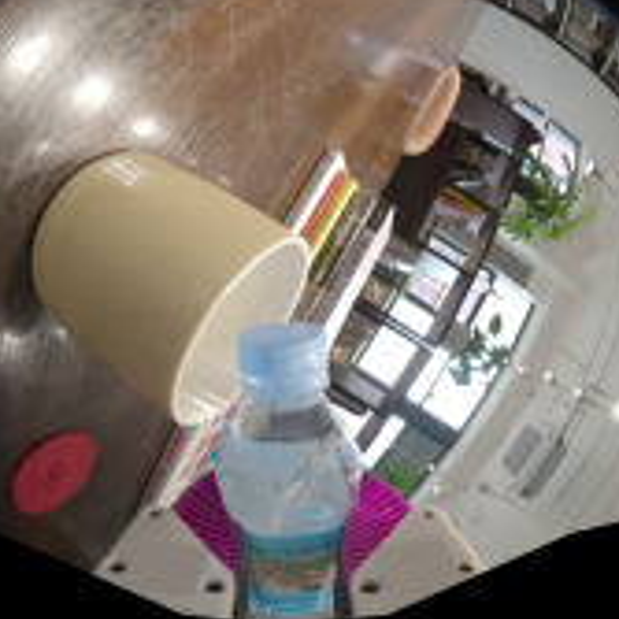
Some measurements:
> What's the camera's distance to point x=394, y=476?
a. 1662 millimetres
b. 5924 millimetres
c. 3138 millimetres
a
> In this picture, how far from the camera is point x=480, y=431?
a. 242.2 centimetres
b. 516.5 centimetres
b
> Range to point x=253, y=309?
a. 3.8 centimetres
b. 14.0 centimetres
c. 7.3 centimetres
b
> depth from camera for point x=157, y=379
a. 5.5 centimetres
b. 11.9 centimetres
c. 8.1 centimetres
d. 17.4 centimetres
c
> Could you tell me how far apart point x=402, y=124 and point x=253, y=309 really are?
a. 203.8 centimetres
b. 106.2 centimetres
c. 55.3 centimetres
c
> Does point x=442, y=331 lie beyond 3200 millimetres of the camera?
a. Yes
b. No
b
